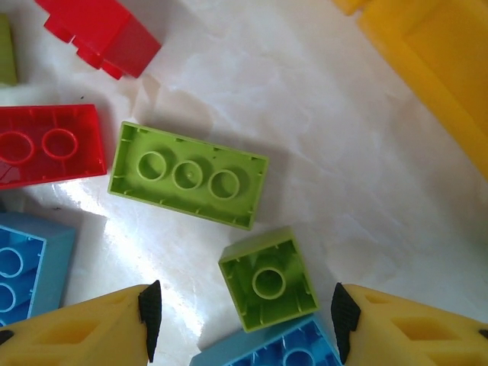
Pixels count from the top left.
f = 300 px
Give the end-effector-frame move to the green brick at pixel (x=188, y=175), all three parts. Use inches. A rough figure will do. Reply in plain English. Move the gripper 1 inch to the left, 1 inch up and 2 inches forward.
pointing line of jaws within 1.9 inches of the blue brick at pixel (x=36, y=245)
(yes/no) No
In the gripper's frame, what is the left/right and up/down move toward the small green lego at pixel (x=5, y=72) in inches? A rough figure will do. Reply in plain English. You'd go 4 inches to the left and 2 inches up.
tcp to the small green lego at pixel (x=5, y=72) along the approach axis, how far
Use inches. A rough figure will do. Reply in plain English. 3 inches.
